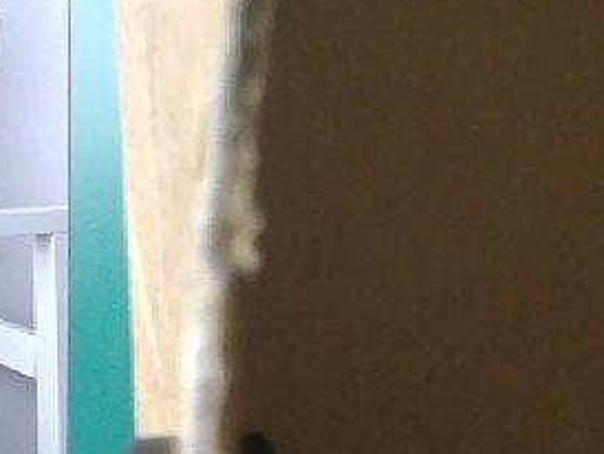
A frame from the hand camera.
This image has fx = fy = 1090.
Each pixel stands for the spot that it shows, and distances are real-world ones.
> how far between pixel (54, 217) and pixel (98, 69)
No need to be exact.
Approximately 5 feet
> how far between pixel (58, 243) and pixel (120, 408)
No need to be exact.
Approximately 5 feet
> how far between pixel (45, 67) and pixel (84, 305)
No need to be exact.
Approximately 6 feet
> What depth would a depth sensor at the camera report for pixel (84, 305)? No need to be exact.
Approximately 2 feet
> So how far away from us is pixel (54, 217) in this picture? No need to be exact.
Approximately 7 feet
> what depth is pixel (3, 223) at
No need to be exact.
Approximately 7 feet
> Work out how far pixel (58, 243) is from the camera's viewpoint. No need to be exact.
Approximately 7 feet
